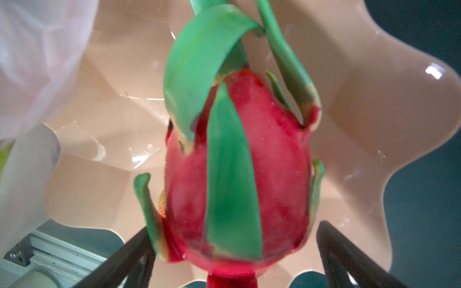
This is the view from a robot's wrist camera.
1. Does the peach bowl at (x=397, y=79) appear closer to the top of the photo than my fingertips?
yes
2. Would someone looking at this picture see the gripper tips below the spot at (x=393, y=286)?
no
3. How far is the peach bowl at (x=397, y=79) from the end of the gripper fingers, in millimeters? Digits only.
109
